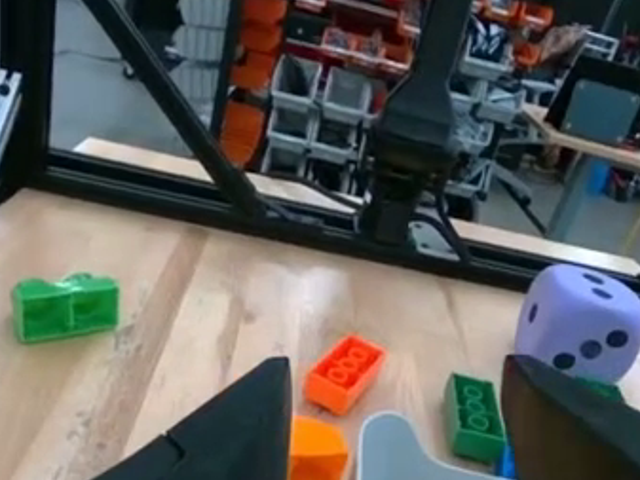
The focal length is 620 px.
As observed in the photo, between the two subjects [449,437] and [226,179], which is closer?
[449,437]

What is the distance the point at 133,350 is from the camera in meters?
0.414

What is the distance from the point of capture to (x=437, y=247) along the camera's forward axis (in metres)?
0.652

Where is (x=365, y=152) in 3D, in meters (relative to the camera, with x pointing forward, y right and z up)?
(0.634, 0.047, 0.088)

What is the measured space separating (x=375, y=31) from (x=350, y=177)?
0.513 metres

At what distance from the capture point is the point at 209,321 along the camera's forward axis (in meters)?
0.466

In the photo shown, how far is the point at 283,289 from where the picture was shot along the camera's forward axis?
539 millimetres

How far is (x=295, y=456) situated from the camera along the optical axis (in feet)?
1.040

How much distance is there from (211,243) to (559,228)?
7.784 feet

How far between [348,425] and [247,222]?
0.916ft

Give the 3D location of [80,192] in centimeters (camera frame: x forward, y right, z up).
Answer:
(60.4, -23.2, 4.5)

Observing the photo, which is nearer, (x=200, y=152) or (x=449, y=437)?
(x=449, y=437)

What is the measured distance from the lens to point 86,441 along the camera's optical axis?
332 mm

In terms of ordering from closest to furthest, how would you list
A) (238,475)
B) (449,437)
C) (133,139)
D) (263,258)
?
(238,475) → (449,437) → (263,258) → (133,139)

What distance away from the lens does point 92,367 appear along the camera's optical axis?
388 mm

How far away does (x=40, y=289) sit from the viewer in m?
0.399

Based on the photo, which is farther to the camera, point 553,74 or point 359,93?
point 553,74

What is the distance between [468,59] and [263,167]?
0.825 m

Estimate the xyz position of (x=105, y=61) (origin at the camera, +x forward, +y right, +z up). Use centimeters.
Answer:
(436.7, -149.1, 123.5)

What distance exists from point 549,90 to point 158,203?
2.175 m

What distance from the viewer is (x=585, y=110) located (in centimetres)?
214.6

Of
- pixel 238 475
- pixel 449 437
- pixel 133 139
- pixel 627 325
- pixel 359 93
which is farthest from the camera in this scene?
pixel 133 139

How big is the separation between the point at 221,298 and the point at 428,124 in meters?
0.252
